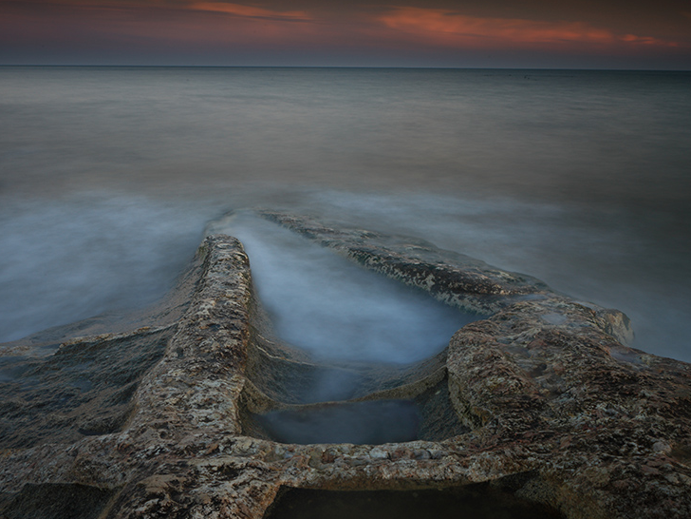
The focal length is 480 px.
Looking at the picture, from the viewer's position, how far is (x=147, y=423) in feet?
6.91

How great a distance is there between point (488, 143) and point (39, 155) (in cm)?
1241

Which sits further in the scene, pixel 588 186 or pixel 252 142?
pixel 252 142

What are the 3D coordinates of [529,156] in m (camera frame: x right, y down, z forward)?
(4.95, -2.77, 13.01)

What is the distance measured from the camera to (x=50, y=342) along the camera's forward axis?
375 cm

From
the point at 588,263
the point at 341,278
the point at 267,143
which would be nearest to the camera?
the point at 341,278

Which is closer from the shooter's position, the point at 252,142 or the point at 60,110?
the point at 252,142

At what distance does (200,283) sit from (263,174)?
7.18 m

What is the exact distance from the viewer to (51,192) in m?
8.77

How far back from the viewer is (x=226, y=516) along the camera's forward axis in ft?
5.31

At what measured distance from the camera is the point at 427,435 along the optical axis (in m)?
2.43

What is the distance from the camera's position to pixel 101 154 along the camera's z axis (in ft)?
40.8

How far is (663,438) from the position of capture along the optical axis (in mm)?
1925

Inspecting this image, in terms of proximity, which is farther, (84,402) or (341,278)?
(341,278)

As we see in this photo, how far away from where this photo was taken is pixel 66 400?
2.75 metres

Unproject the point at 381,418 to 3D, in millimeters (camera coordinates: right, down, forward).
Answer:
(194, 864, 2634)

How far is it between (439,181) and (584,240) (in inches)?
153

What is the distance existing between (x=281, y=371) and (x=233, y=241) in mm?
1941

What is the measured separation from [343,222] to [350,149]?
7026 mm

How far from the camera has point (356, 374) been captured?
11.1ft

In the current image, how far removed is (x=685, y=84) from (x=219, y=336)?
75404mm

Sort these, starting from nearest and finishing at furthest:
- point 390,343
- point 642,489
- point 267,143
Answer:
point 642,489 < point 390,343 < point 267,143

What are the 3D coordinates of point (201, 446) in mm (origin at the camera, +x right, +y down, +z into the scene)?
(-587, 761, 1981)
